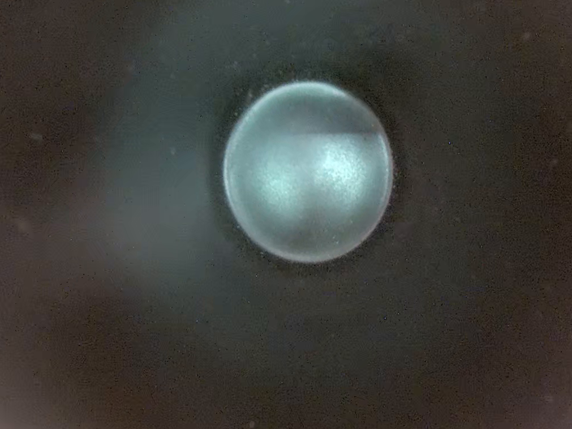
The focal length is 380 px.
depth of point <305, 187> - 13.7 centimeters.
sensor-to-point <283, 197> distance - 13.8 centimeters.
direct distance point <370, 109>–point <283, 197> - 4.2 centimeters.
